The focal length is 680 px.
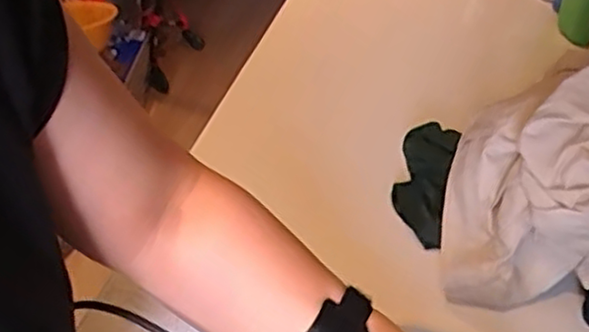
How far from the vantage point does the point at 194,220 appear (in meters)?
0.422

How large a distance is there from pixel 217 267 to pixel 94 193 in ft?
0.300

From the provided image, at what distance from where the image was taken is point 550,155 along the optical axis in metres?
0.507

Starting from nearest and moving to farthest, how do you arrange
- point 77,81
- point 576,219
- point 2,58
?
point 2,58 < point 77,81 < point 576,219

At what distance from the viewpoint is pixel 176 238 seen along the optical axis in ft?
1.370

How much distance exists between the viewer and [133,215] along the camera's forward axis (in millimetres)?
400

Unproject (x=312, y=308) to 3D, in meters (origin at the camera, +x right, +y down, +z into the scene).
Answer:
(0.011, 0.089, 0.426)

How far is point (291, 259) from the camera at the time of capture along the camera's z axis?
1.426ft

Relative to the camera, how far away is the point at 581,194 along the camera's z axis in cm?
49.3

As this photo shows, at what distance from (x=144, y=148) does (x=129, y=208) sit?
0.117 feet

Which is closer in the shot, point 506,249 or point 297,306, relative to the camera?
point 297,306

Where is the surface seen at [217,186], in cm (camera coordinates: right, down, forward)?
(-4.8, 1.3, 43.4)

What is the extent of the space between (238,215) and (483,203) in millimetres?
247

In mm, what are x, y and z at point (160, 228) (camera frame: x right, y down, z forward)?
(-80, 37, 414)

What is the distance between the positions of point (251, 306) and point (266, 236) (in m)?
0.045

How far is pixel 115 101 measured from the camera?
1.211 feet

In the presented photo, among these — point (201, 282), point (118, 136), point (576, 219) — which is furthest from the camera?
point (576, 219)

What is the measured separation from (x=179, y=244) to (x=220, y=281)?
0.110 ft

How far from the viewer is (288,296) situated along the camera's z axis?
426 mm

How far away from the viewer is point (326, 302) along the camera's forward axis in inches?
16.87

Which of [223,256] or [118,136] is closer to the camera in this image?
[118,136]

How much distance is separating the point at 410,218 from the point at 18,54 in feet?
1.404

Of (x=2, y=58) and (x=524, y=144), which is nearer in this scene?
(x=2, y=58)
